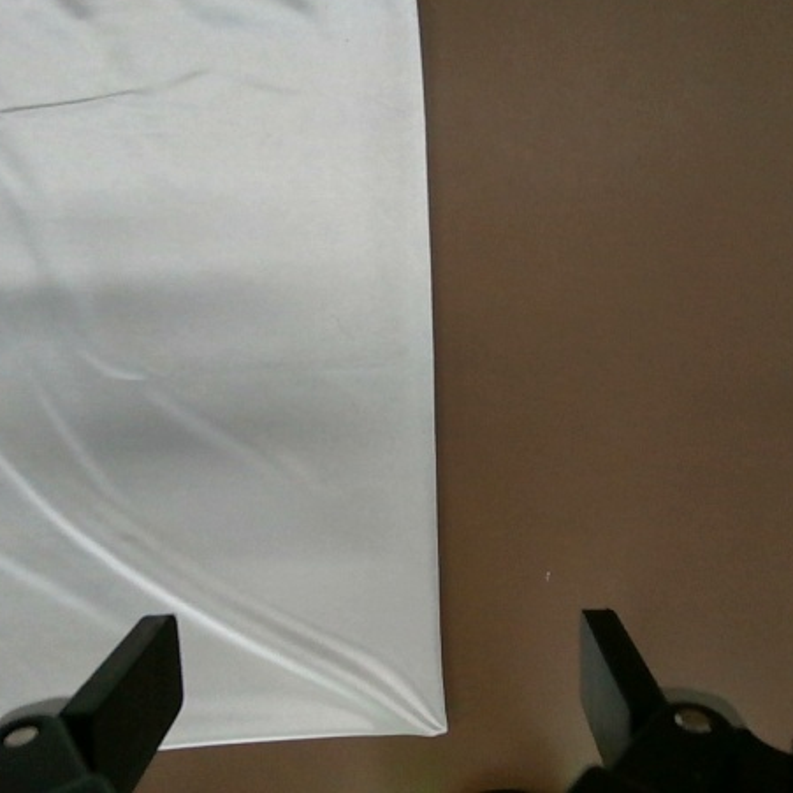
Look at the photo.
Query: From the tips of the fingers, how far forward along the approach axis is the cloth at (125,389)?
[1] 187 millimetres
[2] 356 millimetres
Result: 2
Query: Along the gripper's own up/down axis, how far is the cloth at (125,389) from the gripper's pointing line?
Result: up: 7 millimetres
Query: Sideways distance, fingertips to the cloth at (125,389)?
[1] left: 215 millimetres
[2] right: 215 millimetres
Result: 1
